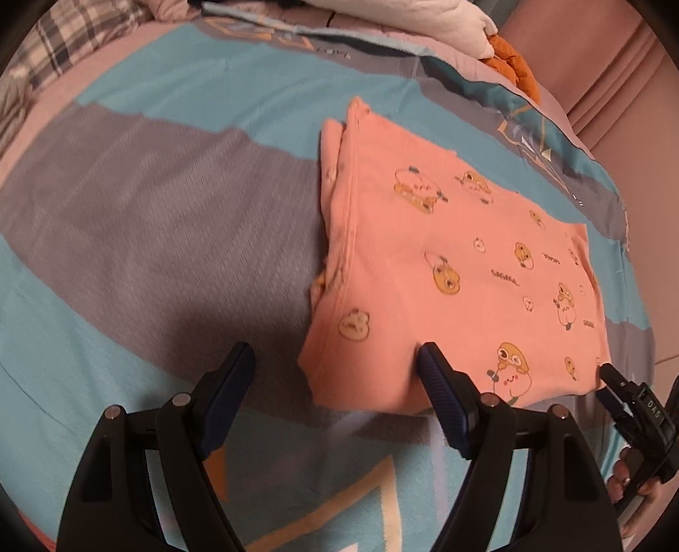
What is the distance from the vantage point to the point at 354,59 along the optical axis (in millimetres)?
317

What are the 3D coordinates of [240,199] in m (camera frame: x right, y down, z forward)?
(-0.061, -0.048, 0.151)

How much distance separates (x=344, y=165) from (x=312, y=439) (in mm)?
152

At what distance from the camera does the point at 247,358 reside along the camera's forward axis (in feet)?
0.333

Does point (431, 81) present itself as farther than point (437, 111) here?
Yes

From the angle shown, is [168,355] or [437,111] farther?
[437,111]

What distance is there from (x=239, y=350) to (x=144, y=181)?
5.37 inches

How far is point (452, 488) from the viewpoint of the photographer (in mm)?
106

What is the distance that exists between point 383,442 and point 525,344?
116mm

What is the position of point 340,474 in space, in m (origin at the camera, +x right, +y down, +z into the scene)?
(0.000, 0.095, 0.101)

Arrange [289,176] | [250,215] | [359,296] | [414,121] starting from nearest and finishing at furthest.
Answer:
[359,296] < [250,215] < [289,176] < [414,121]

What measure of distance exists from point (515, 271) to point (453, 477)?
15.6 cm

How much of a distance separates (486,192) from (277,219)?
0.638 ft

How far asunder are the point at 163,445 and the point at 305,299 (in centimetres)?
9.9

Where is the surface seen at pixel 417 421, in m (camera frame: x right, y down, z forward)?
(0.042, 0.078, 0.122)

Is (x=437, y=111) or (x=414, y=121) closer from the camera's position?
(x=414, y=121)

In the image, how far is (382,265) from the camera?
0.125 metres

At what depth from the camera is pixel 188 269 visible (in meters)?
0.123

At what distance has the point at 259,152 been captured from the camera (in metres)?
0.172

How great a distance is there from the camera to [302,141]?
0.189m

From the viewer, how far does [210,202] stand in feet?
0.472

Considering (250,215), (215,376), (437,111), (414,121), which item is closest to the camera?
(215,376)

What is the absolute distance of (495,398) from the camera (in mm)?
70
